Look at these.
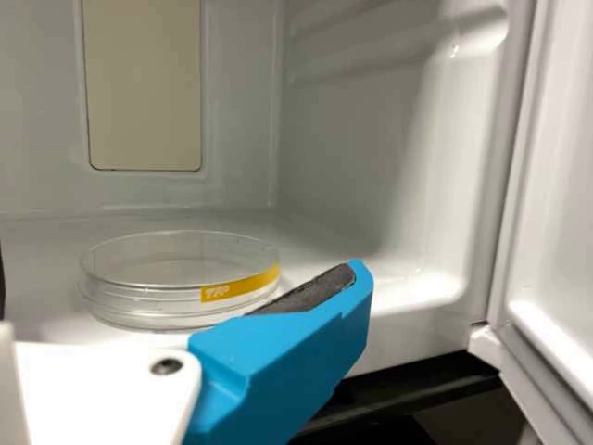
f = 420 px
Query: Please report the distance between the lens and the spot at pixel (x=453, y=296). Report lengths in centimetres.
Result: ~18.6 centimetres
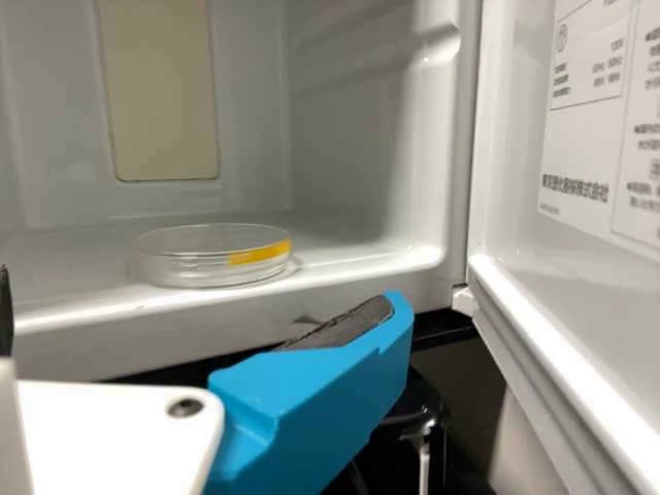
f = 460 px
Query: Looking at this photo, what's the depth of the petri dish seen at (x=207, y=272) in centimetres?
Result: ~22.9 centimetres
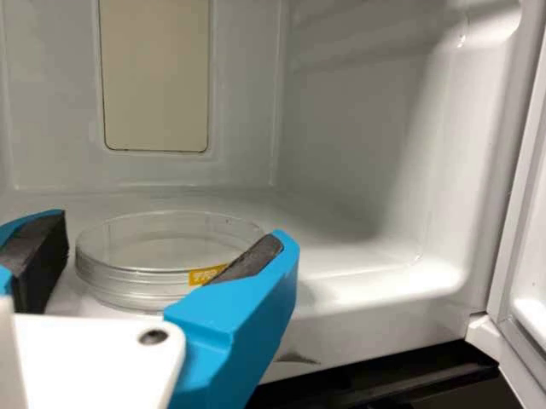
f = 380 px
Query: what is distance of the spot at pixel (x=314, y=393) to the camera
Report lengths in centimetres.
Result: ~16.4 centimetres
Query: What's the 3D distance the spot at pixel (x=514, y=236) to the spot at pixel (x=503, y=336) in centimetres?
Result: ~4.3 centimetres
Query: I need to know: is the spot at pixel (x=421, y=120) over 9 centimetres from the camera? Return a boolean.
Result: True
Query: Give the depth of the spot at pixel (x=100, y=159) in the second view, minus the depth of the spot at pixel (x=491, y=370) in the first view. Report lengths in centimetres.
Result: 20.8 centimetres
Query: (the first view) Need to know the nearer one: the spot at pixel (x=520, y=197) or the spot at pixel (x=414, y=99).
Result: The spot at pixel (x=520, y=197)
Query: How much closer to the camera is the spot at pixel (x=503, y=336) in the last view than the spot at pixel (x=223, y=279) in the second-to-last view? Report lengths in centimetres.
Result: 6.7 centimetres
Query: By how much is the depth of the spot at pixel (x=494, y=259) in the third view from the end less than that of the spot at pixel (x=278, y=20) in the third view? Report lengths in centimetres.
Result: 16.4 centimetres
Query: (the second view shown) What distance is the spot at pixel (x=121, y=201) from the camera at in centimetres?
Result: ~41.5 centimetres
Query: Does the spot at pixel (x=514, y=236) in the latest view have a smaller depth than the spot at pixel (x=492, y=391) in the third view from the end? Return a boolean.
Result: True
